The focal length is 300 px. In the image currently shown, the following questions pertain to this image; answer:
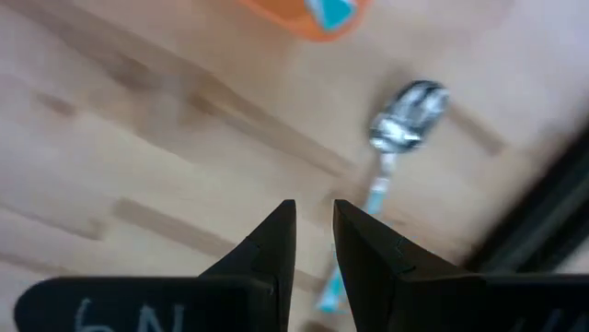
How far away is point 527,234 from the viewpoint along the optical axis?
0.806 ft

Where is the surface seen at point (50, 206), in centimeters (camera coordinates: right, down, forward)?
(-16.5, 2.9, 20.2)

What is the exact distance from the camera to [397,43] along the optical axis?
193 mm

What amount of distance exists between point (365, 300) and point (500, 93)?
0.206 m

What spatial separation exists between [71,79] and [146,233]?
0.369ft

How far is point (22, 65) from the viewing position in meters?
0.170

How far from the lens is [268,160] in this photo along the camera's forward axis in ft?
0.690

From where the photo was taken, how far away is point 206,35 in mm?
177

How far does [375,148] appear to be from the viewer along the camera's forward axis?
0.711 ft

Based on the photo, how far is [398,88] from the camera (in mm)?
204

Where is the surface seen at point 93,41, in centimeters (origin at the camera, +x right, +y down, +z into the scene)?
(-11.5, -7.0, 17.1)

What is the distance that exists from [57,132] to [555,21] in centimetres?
33.4

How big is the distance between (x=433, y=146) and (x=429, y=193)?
1.55 inches

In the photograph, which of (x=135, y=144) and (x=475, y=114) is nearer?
(x=135, y=144)

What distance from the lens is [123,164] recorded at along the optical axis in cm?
19.8

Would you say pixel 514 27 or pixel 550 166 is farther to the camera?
pixel 550 166
